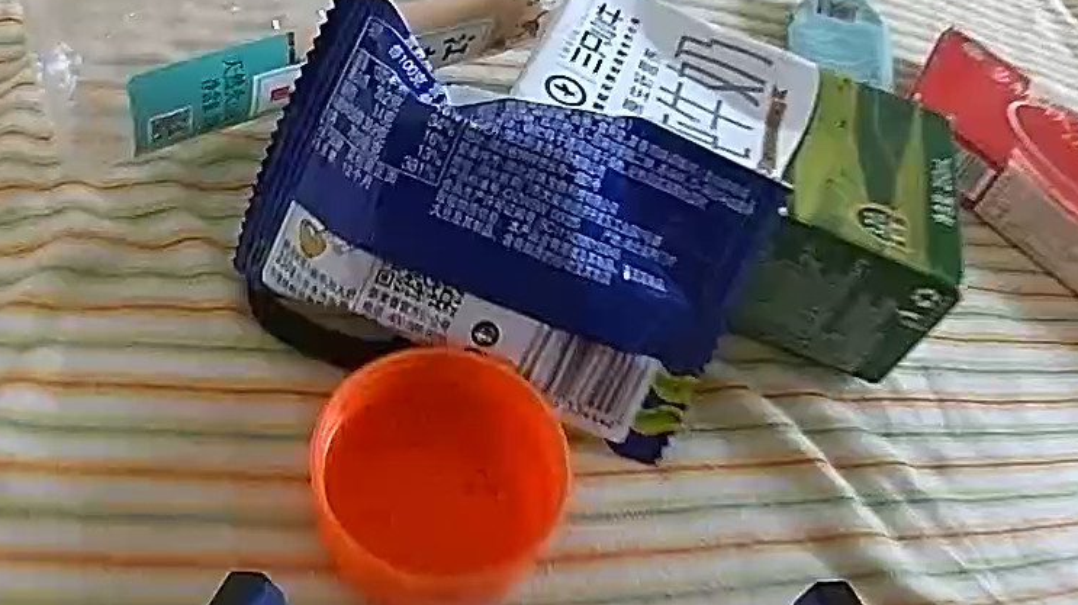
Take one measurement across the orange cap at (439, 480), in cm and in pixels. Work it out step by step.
Actual span ≈ 4.8 cm
Endpoints: (313, 506), (570, 454)
Span in pixels = √((570 - 313)² + (506 - 454)²) = 262 px
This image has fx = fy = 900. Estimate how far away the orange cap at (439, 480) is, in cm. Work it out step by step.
Distance = focal length · actual span / span in pixels = 900 · 4.8 / 262 = 16.5 cm
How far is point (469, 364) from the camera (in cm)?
17.0
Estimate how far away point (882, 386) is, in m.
0.214
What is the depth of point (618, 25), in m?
0.206
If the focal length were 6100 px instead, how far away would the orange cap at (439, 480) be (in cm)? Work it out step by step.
Distance = focal length · actual span / span in pixels = 6100 · 4.8 / 262 = 111.8 cm
